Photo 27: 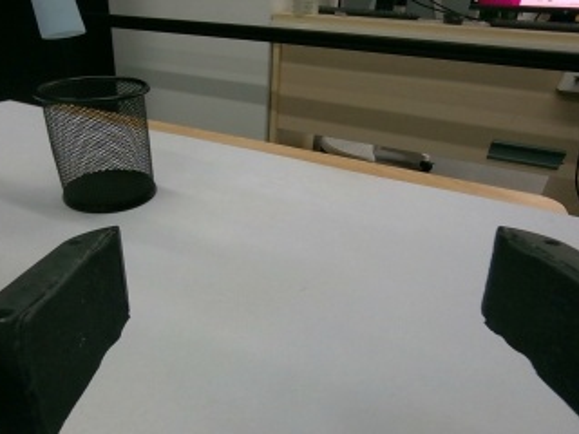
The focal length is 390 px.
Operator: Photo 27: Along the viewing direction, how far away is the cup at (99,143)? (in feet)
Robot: 1.0 feet.
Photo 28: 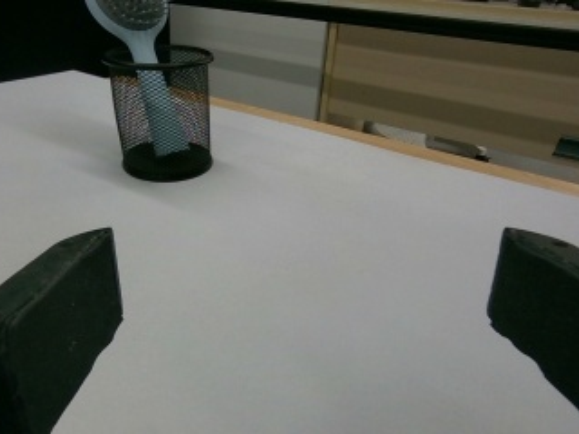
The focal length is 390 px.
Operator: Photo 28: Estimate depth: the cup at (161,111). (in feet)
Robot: 1.0 feet.
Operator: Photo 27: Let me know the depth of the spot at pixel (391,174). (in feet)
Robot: 1.7 feet.
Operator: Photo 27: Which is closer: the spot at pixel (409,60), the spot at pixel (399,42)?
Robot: The spot at pixel (399,42).
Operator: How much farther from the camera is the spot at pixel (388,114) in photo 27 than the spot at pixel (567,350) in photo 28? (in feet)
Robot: 4.4 feet.
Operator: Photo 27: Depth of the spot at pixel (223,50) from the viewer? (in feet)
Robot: 5.0 feet.
